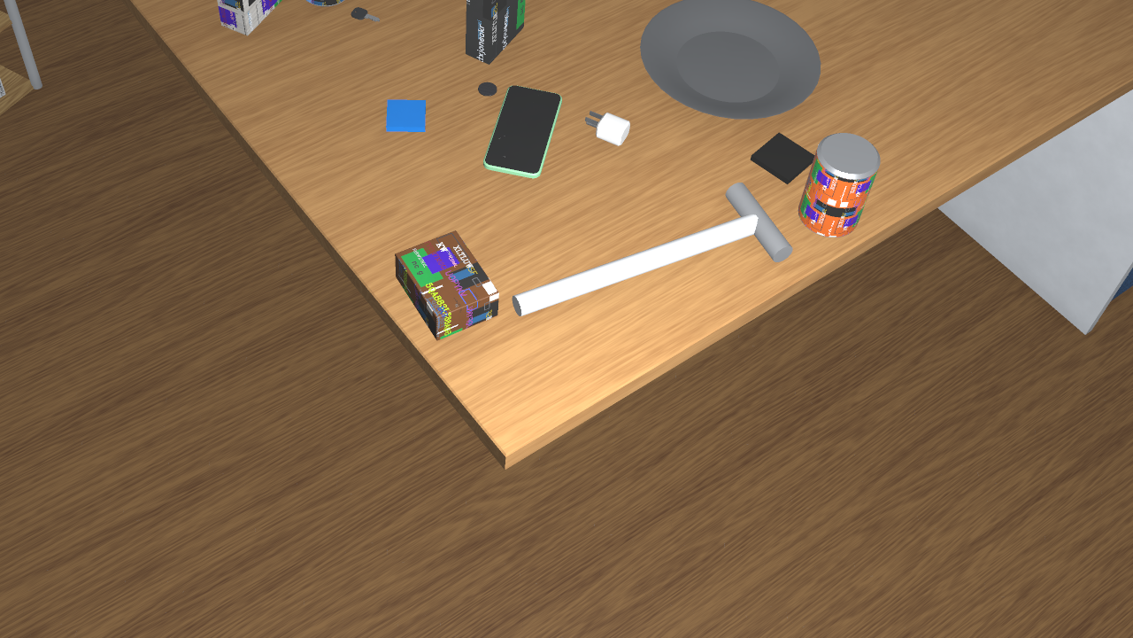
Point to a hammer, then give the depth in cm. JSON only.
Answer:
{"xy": [665, 254], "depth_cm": 153.3}

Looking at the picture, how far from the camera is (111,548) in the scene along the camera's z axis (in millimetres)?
2275

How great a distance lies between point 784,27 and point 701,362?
939 millimetres

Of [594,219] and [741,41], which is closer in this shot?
[594,219]

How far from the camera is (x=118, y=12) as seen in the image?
3086mm

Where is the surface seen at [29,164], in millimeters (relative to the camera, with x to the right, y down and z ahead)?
(-1125, -324, 2785)

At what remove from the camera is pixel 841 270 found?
277.7cm

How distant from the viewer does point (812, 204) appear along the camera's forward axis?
5.156 feet

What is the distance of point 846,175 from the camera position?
4.964 ft

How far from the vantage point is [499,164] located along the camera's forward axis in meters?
1.620

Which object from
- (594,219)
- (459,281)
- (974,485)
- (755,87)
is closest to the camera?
(459,281)

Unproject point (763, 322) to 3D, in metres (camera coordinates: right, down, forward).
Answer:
(0.397, 0.008, 2.678)

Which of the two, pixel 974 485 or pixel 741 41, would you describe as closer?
pixel 741 41

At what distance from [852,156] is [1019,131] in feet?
1.113

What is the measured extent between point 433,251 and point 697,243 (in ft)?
1.009

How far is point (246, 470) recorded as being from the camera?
2385 mm

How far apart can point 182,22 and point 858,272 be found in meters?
1.548

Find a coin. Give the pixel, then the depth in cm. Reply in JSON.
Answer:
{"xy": [487, 89], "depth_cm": 170.7}

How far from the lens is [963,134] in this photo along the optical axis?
172.6 centimetres
